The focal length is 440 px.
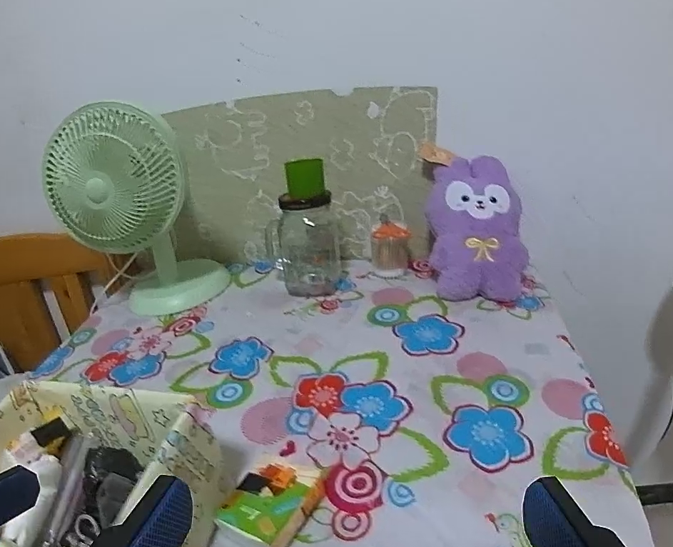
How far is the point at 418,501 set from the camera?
0.951 ft

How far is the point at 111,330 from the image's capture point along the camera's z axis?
0.590 metres

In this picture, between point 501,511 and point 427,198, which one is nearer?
point 501,511

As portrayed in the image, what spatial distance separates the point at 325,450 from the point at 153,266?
1.926 feet

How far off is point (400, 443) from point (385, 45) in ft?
1.809

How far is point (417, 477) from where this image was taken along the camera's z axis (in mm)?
312

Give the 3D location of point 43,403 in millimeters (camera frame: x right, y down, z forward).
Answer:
(-261, 100, 312)

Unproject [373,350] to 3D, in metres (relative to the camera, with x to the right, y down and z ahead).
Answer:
(0.041, 0.085, 0.484)

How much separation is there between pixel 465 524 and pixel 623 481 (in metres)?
0.145

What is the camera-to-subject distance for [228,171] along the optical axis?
713 mm

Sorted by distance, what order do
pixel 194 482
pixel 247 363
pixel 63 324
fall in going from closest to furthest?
pixel 194 482, pixel 247 363, pixel 63 324

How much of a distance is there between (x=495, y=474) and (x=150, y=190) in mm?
493

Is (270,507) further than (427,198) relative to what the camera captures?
No

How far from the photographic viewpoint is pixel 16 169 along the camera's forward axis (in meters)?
0.752

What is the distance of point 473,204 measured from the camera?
0.576 metres

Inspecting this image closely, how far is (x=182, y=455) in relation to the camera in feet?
0.806

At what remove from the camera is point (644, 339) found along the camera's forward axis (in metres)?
0.702

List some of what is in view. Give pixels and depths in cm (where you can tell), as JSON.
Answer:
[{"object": "small toothpick holder", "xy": [390, 245], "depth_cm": 63.3}, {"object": "green tissue pack", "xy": [271, 503], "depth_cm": 27.1}, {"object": "glass jar", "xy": [308, 248]}, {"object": "floral tablecloth", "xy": [417, 384], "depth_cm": 41.9}, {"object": "green desk fan", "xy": [114, 198], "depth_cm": 50.4}, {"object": "purple plush rabbit", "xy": [476, 227], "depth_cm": 56.3}]
